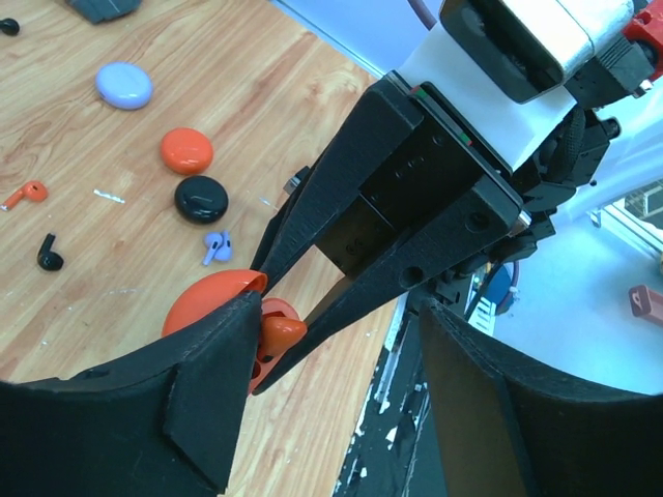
the depth at the point at (132,270), in cm? -> The point at (132,270) has a depth from the camera of 34.1cm.
Pick the nearer of the point at (309,114) and the point at (444,439). -> Of the two, the point at (309,114) and the point at (444,439), the one nearest the camera is the point at (444,439).
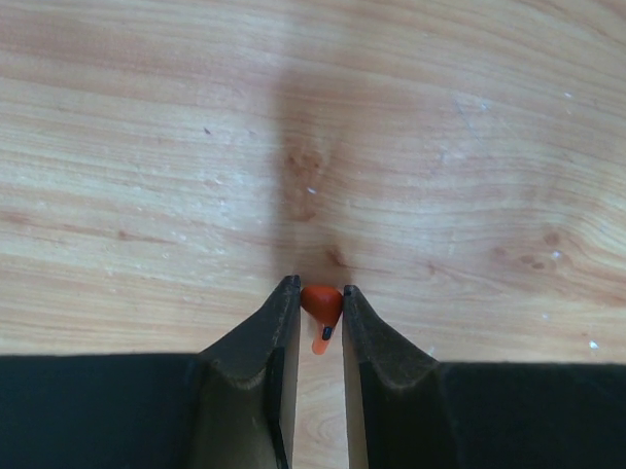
the depth at the point at (161,12), in cm? -> The point at (161,12) has a depth from the camera of 11.5cm.
Pick the nearer of the point at (88,275) and the point at (85,422). -> Of the two, the point at (88,275) and the point at (85,422), the one nearest the camera is the point at (85,422).
